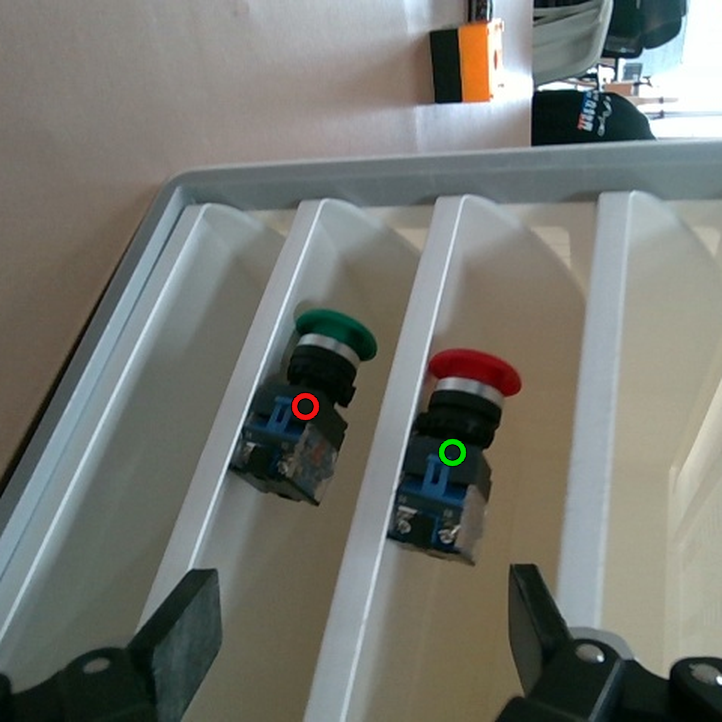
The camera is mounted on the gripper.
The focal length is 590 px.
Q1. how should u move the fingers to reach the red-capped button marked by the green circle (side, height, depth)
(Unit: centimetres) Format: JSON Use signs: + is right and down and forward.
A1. {"right_cm": 3, "down_cm": -3, "forward_cm": 5}

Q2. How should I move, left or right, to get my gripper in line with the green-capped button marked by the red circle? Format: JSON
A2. {"value": "left"}

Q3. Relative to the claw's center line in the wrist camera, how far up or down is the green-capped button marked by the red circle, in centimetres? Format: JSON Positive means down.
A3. {"down_cm": -4}

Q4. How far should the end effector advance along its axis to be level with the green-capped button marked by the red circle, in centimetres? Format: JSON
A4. {"value_cm": 7}

